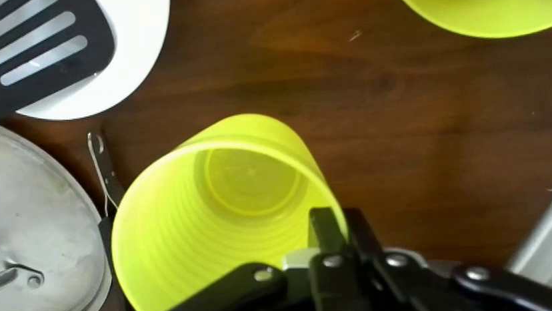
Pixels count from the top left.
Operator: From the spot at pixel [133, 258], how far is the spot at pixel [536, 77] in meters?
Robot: The distance of the spot at pixel [133, 258] from the spot at pixel [536, 77] is about 0.231 m.
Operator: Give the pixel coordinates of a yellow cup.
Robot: [220, 228]
